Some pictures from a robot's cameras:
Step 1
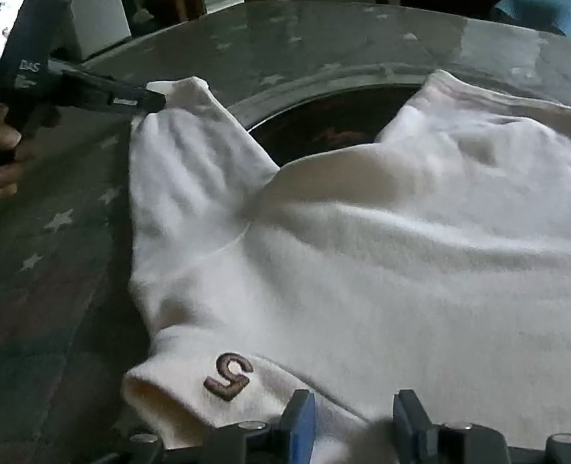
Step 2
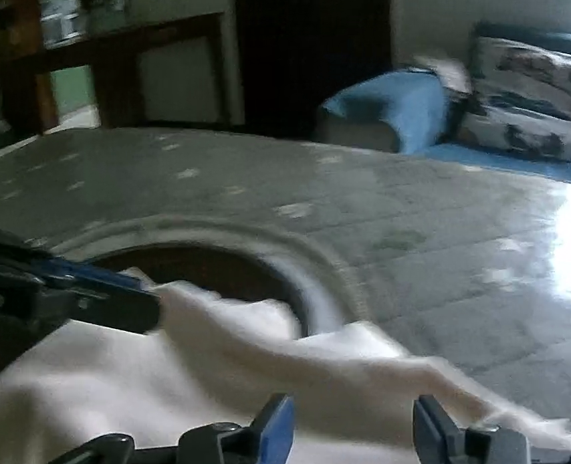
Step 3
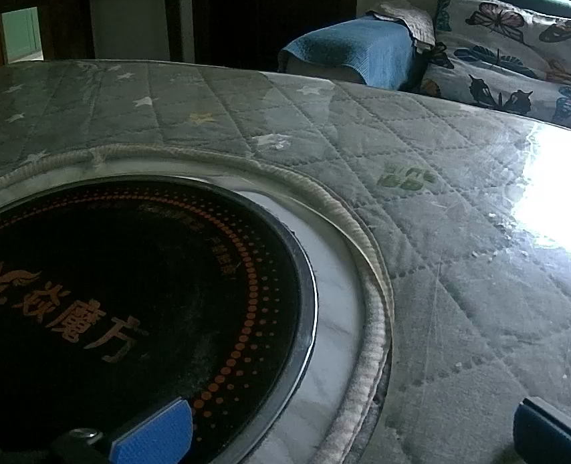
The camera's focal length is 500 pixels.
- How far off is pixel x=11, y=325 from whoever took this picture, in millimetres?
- about 200 millimeters
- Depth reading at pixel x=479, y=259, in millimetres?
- about 227 millimeters
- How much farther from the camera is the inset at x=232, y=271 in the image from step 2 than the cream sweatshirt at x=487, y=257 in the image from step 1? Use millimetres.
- 115 millimeters
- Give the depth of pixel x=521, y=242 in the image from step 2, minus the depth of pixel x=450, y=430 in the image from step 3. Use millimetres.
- 170 millimeters
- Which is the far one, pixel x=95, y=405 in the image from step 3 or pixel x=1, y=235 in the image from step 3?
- pixel x=1, y=235 in the image from step 3
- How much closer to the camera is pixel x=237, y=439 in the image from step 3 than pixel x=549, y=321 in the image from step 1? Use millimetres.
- 28 millimeters
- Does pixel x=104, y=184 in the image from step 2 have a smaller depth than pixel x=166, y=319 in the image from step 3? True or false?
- false
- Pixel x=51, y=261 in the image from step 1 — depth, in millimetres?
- about 306 millimeters
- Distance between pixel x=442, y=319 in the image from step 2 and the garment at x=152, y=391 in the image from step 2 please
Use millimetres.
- about 156 millimeters
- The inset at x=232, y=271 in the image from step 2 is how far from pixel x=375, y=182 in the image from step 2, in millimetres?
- about 170 millimeters
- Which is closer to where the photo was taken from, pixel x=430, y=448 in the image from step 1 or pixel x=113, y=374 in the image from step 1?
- pixel x=430, y=448 in the image from step 1
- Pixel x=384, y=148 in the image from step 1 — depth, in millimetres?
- about 274 millimeters
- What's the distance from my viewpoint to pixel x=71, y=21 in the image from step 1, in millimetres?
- about 3756 millimeters
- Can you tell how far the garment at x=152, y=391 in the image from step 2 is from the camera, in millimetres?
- about 195 millimeters
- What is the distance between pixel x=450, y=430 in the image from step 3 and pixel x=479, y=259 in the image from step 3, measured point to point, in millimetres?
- about 102 millimeters
